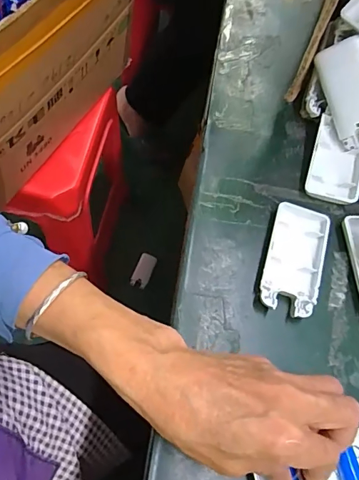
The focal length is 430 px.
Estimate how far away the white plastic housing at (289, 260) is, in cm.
35.4
